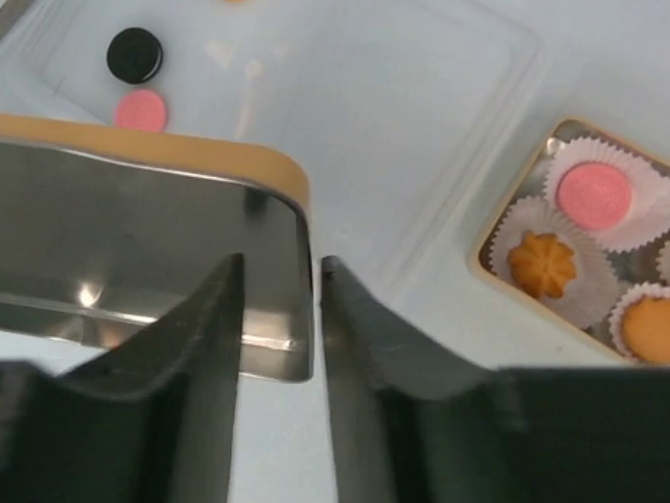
Would the pink cookie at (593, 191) get closer to the centre if the camera's view shifted right? -> yes
Moving sideways, through which edge could the pink cookie leave the frame only after the longer trip: left or right? -> left
If the photo were rotated 90 degrees clockwise, which would be further left: the white paper cup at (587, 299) or the pink cookie? -> the white paper cup
